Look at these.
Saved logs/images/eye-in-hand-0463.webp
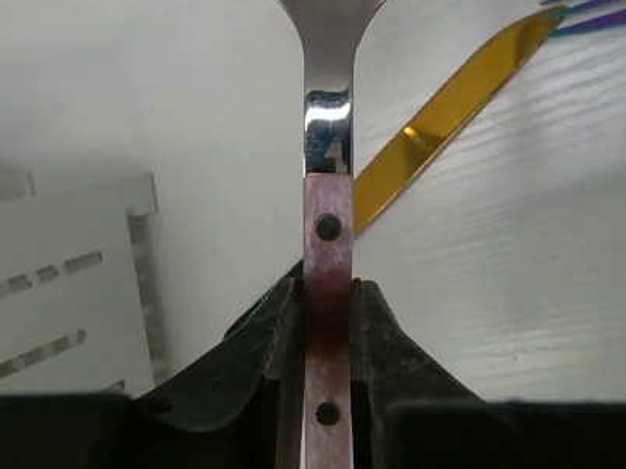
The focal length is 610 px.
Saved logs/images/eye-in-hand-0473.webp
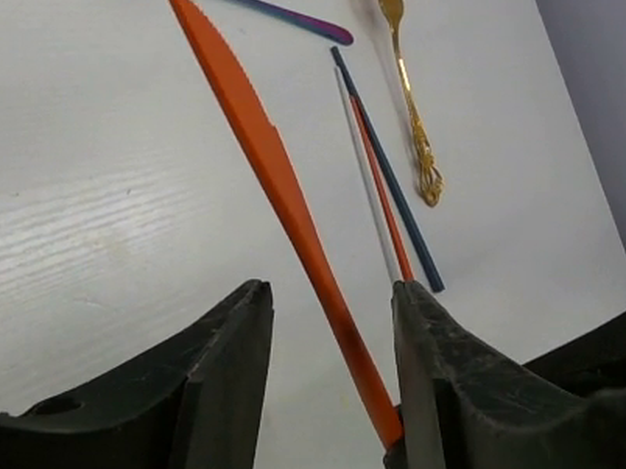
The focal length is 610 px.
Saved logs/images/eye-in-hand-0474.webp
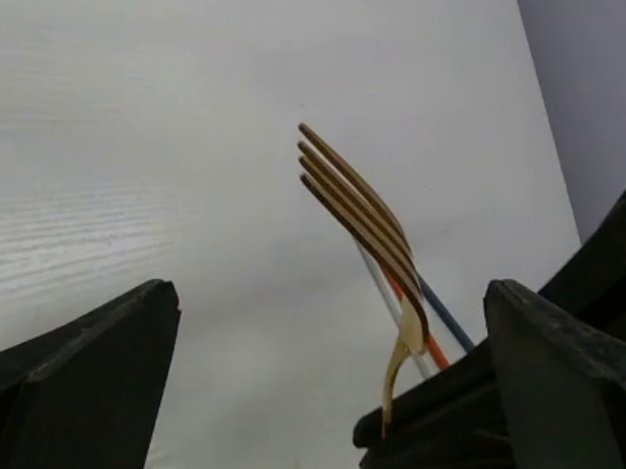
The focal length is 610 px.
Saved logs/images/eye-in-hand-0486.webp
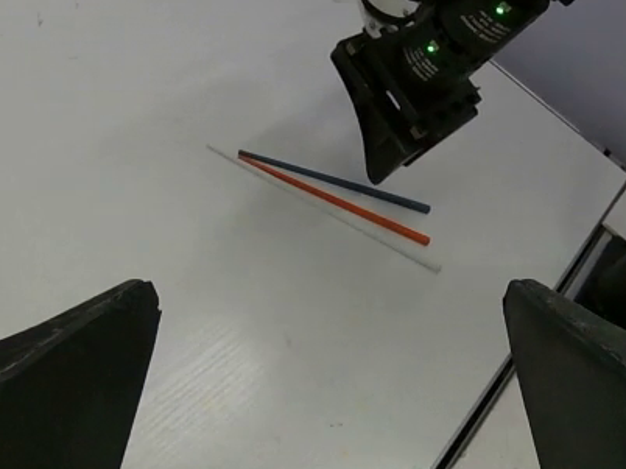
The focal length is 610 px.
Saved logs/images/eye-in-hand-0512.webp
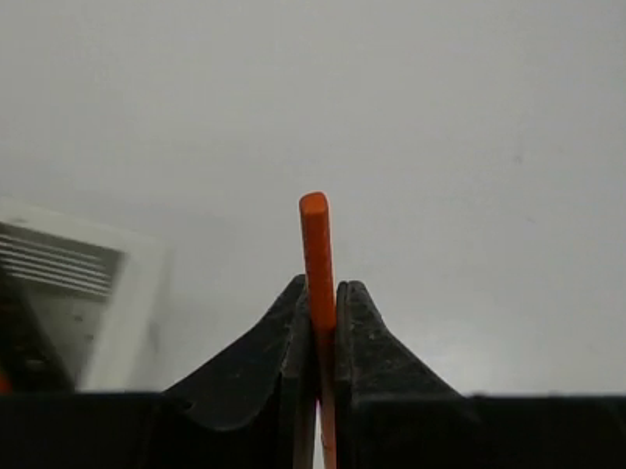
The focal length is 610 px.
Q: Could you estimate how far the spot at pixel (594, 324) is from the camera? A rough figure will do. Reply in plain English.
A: The distance between the lens and the spot at pixel (594, 324) is 17 inches.
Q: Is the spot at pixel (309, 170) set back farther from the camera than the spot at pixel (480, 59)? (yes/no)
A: no
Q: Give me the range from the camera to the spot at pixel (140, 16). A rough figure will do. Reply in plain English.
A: The spot at pixel (140, 16) appears at a camera distance of 17 inches.
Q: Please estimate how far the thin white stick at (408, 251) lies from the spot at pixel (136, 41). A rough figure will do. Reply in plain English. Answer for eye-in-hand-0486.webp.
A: As the crow flies, the thin white stick at (408, 251) to the spot at pixel (136, 41) is 13 inches.
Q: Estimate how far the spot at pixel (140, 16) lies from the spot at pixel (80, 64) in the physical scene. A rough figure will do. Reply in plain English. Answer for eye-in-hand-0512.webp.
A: distance from the spot at pixel (80, 64) to the spot at pixel (140, 16) is roughly 2 inches
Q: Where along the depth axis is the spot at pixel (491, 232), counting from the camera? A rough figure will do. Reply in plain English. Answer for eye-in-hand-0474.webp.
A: The scene depth at the spot at pixel (491, 232) is 22 inches.
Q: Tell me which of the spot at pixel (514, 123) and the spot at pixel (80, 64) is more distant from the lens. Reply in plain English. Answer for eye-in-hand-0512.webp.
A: In terms of distance to the camera, between the spot at pixel (514, 123) and the spot at pixel (80, 64) the larger belongs to the spot at pixel (514, 123).
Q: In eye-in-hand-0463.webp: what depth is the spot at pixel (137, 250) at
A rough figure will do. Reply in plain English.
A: In camera coordinates, the spot at pixel (137, 250) has a depth of 12 inches.
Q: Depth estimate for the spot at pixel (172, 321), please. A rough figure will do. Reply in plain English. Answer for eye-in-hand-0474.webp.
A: The z-distance from the camera to the spot at pixel (172, 321) is 6 inches.
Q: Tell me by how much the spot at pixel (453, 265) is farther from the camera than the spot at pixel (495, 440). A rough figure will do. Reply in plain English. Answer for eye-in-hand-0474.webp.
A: Compared with the spot at pixel (495, 440), the spot at pixel (453, 265) is farther from the lens by 12 inches.
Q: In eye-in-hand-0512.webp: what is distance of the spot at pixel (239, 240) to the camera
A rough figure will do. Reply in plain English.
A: In camera coordinates, the spot at pixel (239, 240) has a depth of 16 inches.
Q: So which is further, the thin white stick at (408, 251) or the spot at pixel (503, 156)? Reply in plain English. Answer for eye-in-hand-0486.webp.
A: For the thin white stick at (408, 251) versus the spot at pixel (503, 156), the deeper object is the spot at pixel (503, 156).
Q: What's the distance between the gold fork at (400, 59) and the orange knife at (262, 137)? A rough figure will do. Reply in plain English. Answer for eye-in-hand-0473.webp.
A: The vector from the gold fork at (400, 59) to the orange knife at (262, 137) has a length of 14 inches.
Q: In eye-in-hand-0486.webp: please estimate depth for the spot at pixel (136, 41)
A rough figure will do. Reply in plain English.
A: The spot at pixel (136, 41) sits 23 inches from the camera.
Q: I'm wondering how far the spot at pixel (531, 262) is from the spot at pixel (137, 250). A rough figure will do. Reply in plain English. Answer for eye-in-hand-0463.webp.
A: distance from the spot at pixel (137, 250) to the spot at pixel (531, 262) is roughly 8 inches
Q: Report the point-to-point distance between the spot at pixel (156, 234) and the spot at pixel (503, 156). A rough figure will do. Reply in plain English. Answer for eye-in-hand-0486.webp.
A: In the real scene, the spot at pixel (156, 234) and the spot at pixel (503, 156) are separated by 16 inches, point to point.
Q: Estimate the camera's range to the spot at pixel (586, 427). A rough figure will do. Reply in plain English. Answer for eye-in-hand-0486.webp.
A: The distance between the camera and the spot at pixel (586, 427) comes out to 4 inches.
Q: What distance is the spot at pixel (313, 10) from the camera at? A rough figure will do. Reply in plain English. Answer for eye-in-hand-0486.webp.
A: The spot at pixel (313, 10) appears at a camera distance of 28 inches.
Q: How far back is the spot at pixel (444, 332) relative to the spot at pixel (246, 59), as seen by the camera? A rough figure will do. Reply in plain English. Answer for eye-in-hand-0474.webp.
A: From the camera, the spot at pixel (444, 332) is more distant than the spot at pixel (246, 59) by 4 inches.
